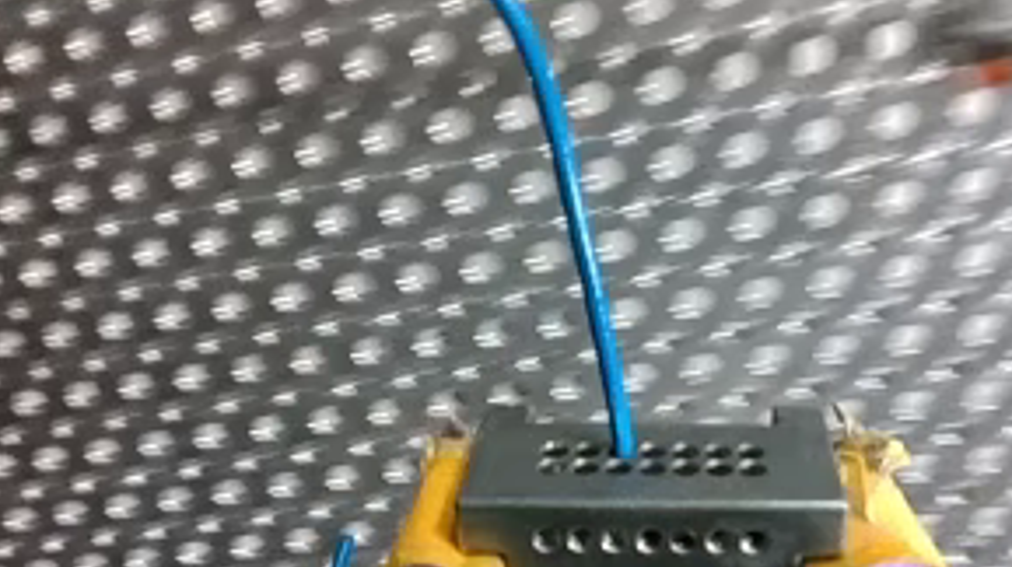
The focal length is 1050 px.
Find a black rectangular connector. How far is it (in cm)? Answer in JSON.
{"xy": [719, 509], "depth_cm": 11.7}
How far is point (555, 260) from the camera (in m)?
0.304
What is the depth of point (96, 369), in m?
0.337
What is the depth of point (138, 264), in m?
0.323
